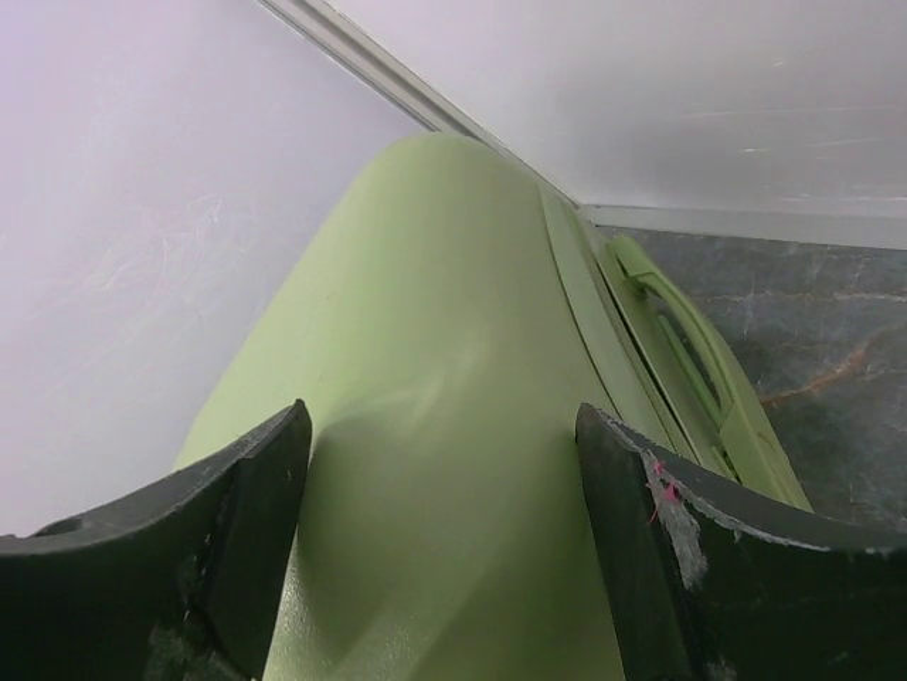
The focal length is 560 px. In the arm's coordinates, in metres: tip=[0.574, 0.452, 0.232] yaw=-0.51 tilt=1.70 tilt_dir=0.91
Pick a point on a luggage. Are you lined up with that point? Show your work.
Luggage: at (391, 585)
Going straight down, the gripper lands at: (443, 419)
Gap right in the picture ≈ -0.015 m
Gap up in the picture ≈ -0.041 m
Picture right, in the arm's axes = (cos(yaw), sin(yaw)) = (cos(-0.51), sin(-0.51)) = (0.873, -0.488)
Picture up, in the arm's axes = (-sin(yaw), cos(yaw)) = (0.488, 0.873)
Move = gap right × picture right + gap up × picture up = -0.015 × (0.873, -0.488) + (-0.041) × (0.488, 0.873) = (-0.033, -0.028) m
New position = tip + move = (0.574, 0.452) + (-0.033, -0.028) = (0.541, 0.424) m
Distance to move = √((-0.033)² + (-0.028)²) = 0.043 m
Lined up (within 0.02 m)? 0.043 ≥ 0.02, so no
